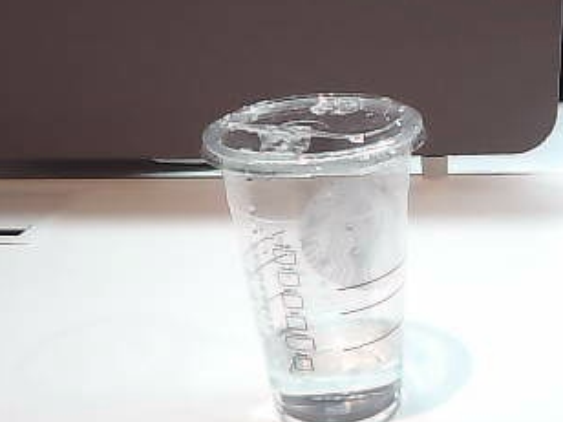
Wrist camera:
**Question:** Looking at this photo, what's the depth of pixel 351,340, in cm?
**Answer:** 37.3 cm.

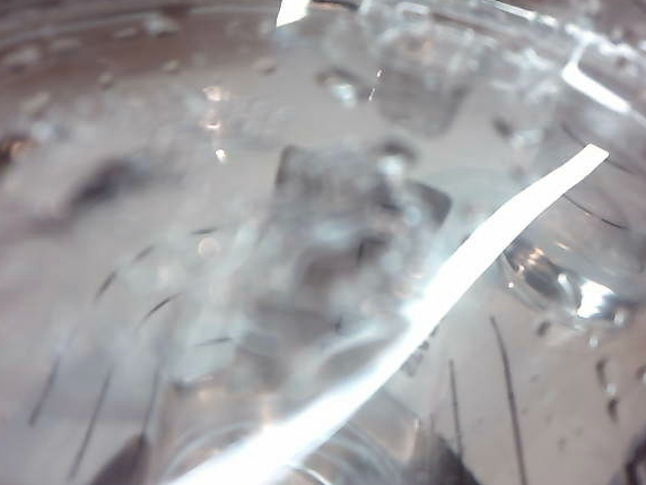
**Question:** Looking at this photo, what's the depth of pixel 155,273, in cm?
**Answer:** 19.9 cm.

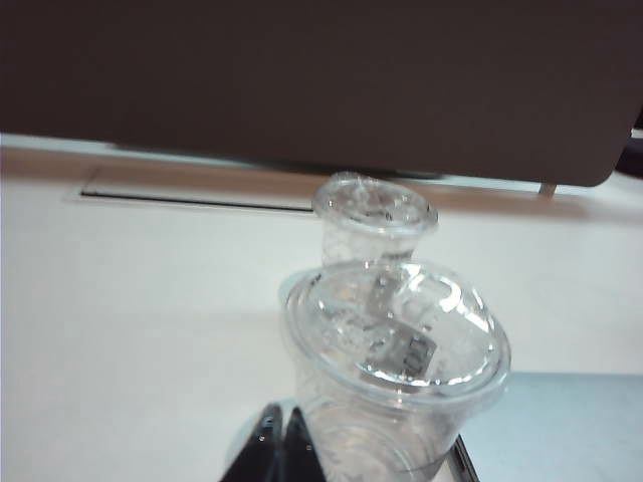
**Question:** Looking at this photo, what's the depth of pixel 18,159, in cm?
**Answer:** 60.0 cm.

